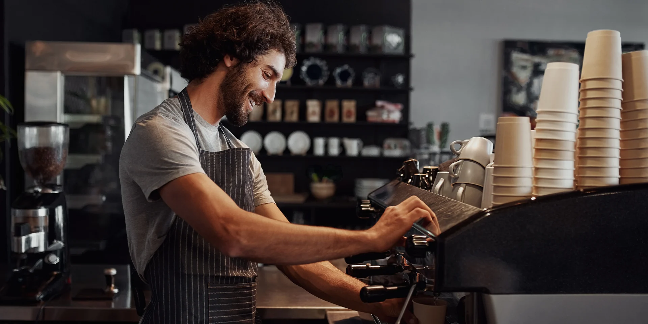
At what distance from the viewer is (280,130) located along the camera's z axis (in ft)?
17.2

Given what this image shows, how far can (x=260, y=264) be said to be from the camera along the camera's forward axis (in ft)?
8.86

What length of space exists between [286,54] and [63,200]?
1134 millimetres

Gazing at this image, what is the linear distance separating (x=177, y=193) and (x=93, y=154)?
2458 millimetres

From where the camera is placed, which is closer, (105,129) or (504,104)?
(105,129)

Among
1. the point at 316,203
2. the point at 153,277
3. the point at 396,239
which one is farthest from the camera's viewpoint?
the point at 316,203

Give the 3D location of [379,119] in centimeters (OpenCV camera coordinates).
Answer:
(51, -39, 496)

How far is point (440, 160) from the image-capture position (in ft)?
14.4

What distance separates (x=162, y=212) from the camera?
48.2 inches

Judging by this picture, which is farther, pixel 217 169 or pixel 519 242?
pixel 217 169

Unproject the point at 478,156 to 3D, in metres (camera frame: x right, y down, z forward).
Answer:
(0.35, -0.01, 1.20)

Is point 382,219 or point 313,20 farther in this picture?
point 313,20

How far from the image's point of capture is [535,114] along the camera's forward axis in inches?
211

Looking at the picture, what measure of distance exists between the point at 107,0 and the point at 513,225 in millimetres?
4632

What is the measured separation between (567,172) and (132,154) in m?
0.86

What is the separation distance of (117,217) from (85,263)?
0.32 meters

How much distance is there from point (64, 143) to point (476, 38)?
4.30 metres

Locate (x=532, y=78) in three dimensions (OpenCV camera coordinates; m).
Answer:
(2.13, -0.86, 5.50)

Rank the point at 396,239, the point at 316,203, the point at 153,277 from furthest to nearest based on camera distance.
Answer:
the point at 316,203, the point at 153,277, the point at 396,239

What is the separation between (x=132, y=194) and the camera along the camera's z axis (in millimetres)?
1225

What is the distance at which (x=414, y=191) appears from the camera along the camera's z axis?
1.36 metres

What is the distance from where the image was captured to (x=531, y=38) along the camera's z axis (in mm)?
5520

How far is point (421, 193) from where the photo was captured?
1.29m
